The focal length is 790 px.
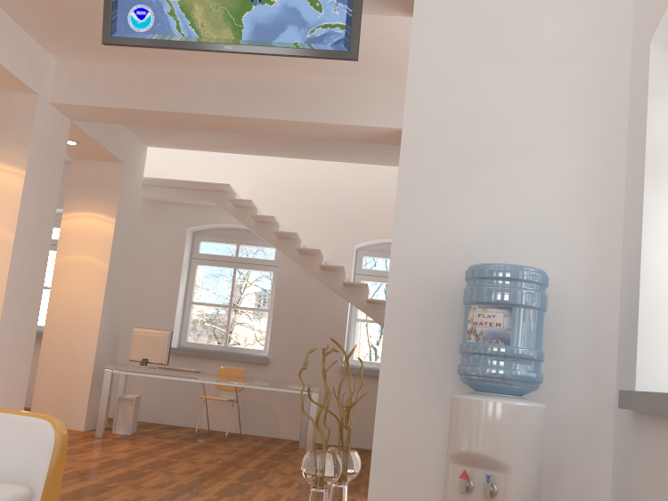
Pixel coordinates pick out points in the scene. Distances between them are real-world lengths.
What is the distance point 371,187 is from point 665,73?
274 inches

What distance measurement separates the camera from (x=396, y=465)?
3.83 m

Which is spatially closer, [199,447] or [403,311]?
[403,311]

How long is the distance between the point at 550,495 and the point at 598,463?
27cm

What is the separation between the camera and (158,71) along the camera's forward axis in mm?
6856

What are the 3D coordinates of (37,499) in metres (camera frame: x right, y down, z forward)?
(-1.05, 0.88, 2.77)

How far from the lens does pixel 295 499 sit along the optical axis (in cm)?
569

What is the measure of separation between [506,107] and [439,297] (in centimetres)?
104

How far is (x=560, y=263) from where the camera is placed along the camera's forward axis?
3927 millimetres

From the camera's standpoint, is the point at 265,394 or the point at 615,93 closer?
the point at 615,93

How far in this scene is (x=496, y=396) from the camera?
3.47 metres

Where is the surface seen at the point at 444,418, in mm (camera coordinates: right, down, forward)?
(534, 813, 3850)

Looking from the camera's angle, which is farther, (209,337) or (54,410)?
(209,337)

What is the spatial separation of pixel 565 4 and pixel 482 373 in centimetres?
201

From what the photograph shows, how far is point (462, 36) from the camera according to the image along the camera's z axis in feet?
13.6

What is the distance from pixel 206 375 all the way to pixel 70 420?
5.33 feet

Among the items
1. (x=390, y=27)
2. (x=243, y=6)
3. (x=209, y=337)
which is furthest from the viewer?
(x=209, y=337)

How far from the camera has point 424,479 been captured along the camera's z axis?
150 inches

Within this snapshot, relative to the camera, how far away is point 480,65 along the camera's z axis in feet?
13.5

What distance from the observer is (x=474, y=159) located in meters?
4.04

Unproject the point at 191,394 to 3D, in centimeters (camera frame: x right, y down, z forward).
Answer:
(-187, 190, 1034)

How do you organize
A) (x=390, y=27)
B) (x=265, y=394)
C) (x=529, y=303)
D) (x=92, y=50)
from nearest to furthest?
1. (x=529, y=303)
2. (x=390, y=27)
3. (x=92, y=50)
4. (x=265, y=394)

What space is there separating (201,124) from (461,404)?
438cm
